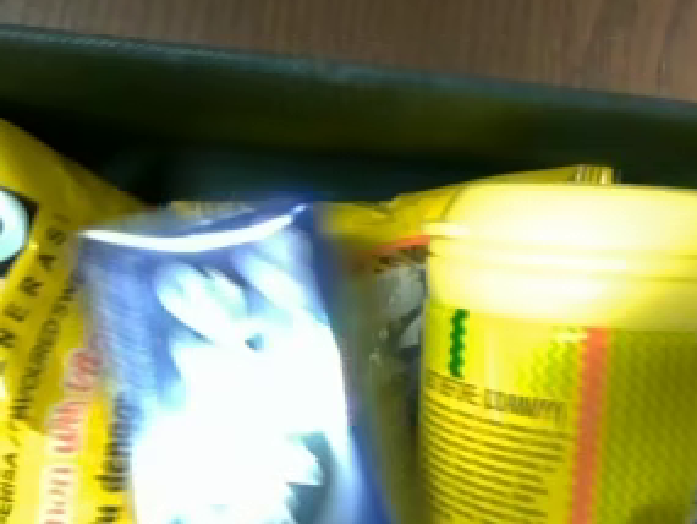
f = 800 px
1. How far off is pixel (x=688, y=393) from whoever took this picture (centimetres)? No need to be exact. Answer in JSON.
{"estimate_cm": 10}
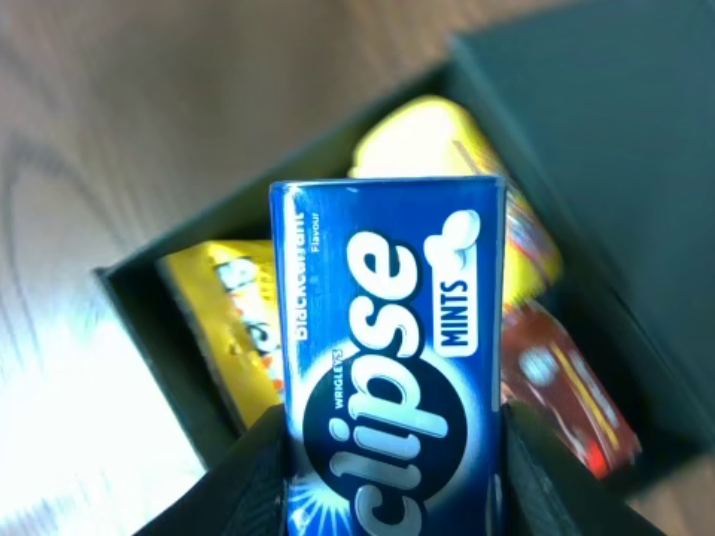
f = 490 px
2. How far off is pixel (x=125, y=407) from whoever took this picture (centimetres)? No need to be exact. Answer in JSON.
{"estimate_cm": 29}
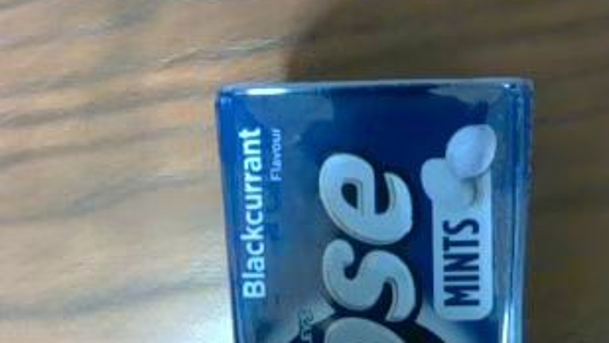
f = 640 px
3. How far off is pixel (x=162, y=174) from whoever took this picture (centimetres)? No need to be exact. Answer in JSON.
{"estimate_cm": 11}
